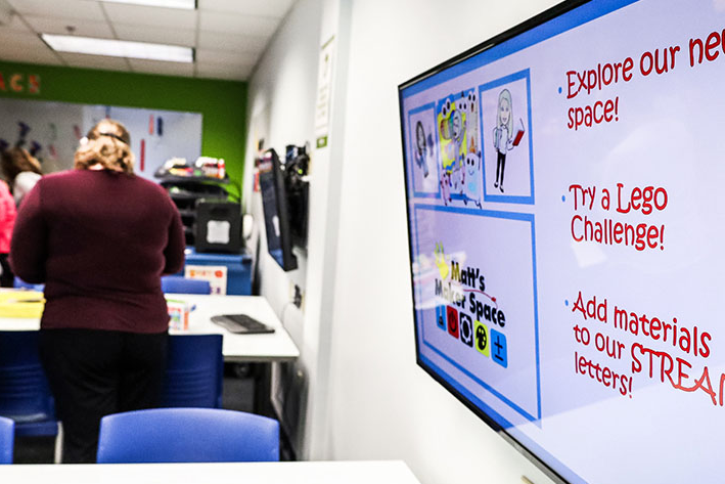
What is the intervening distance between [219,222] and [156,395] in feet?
9.19

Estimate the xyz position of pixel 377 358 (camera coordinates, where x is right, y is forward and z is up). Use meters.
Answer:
(0.05, 2.17, -0.39)

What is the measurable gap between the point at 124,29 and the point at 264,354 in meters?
3.65

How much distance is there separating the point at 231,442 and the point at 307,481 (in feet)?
0.96

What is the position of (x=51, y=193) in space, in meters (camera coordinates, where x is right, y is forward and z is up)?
(-1.02, 2.09, 0.16)

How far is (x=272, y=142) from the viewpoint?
17.2 ft

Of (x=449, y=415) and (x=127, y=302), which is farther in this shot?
(x=127, y=302)

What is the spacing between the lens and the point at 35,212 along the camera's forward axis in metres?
2.11

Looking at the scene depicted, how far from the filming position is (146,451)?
1.68 meters

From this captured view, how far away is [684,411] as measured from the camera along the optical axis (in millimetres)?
764

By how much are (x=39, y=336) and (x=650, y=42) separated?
208cm

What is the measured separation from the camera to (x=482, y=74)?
3.89ft

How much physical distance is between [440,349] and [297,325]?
6.80 ft

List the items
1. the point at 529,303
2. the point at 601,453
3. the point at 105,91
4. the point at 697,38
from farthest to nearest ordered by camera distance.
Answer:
1. the point at 105,91
2. the point at 529,303
3. the point at 601,453
4. the point at 697,38

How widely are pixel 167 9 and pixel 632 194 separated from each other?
447cm

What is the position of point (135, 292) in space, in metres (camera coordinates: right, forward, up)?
(-0.79, 2.23, -0.17)

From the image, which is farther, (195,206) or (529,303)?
(195,206)

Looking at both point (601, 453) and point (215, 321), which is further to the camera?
point (215, 321)

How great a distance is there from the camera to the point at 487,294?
1.21 metres

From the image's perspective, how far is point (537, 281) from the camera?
104 cm

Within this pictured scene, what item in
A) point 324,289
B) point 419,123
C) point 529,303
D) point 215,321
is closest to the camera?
point 529,303

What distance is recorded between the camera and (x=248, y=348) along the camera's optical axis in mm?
2863

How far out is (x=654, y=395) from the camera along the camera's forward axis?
81 centimetres
